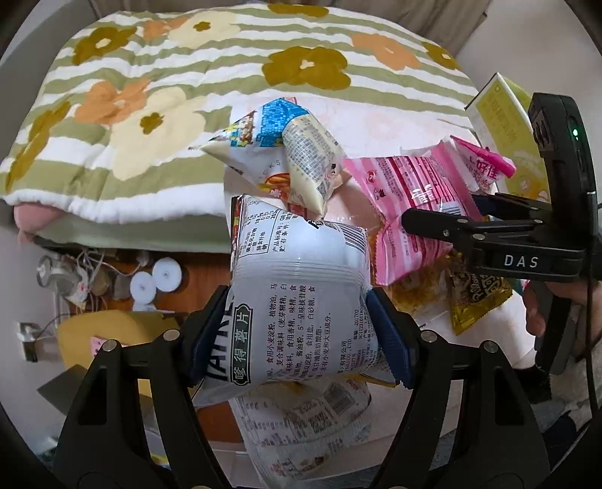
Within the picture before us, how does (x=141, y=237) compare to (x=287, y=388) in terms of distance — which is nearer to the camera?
(x=287, y=388)

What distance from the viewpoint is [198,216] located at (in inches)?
14.64

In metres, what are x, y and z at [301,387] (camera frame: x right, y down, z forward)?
(0.000, 0.111, 0.138)

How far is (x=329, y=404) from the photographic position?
122mm

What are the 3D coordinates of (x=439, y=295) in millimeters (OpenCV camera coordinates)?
(133, 62, 191)

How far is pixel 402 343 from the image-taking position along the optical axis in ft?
0.229

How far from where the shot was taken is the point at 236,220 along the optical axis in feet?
0.386

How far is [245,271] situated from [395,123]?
0.947 ft

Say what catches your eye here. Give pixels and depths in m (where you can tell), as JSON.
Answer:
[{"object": "silver-white chip bag", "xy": [297, 285], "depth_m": 0.091}, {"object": "dark yellow packet", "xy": [478, 296], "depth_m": 0.180}, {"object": "yellow box", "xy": [504, 124]}, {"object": "flowered green-striped quilt", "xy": [150, 105], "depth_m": 0.417}]

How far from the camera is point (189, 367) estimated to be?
61mm

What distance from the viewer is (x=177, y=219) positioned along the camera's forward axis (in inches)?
14.68

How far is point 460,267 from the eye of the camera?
0.188 m

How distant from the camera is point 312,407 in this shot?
118 mm

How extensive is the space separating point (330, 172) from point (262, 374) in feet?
0.460

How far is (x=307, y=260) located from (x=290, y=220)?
0.069 ft

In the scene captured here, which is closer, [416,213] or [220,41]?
[416,213]

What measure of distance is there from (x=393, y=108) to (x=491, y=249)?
0.592 meters

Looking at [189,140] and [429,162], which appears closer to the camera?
[429,162]
